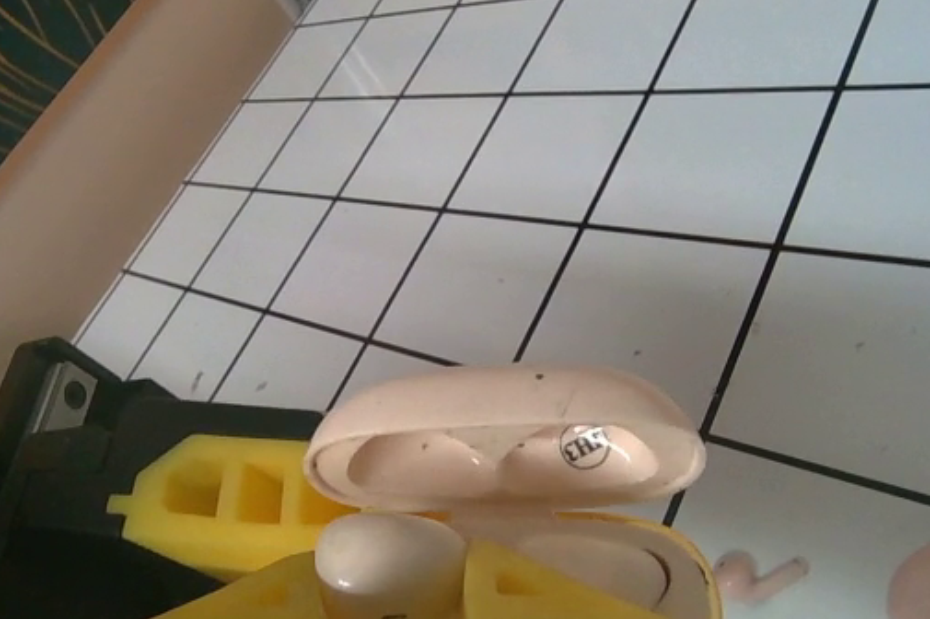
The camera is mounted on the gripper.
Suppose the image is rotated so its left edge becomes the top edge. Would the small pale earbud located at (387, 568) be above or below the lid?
above
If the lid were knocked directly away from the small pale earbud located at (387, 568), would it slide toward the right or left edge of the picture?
right
